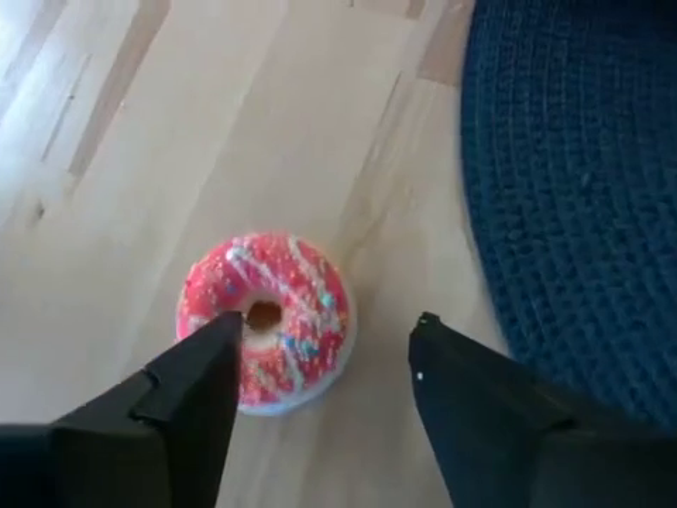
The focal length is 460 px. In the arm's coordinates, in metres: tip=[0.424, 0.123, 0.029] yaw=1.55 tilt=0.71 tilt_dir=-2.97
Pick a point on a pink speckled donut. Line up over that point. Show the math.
Pink speckled donut: pixel (267, 318)
Going straight down, the gripper lands at: (337, 344)
Error right in the picture: about -0.019 m
Error up in the picture: about 0.008 m
Picture right, in the arm's axes = (cos(yaw), sin(yaw)) = (cos(1.55), sin(1.55)) = (0.021, 1.000)
Picture up, in the arm's axes = (-sin(yaw), cos(yaw)) = (-1.000, 0.021)
Move = error right * picture right + error up * picture up = -0.019 * (0.021, 1.000) + 0.008 * (-1.000, 0.021) = (-0.008, -0.019) m
Target = tip + move = (0.424, 0.123) + (-0.008, -0.019) = (0.416, 0.104) m
Distance to move = sqrt((-0.008)^2 + (-0.019)^2) = 0.021 m
Lined up before moving (within 0.02 m)? 0.021 >= 0.02, so no
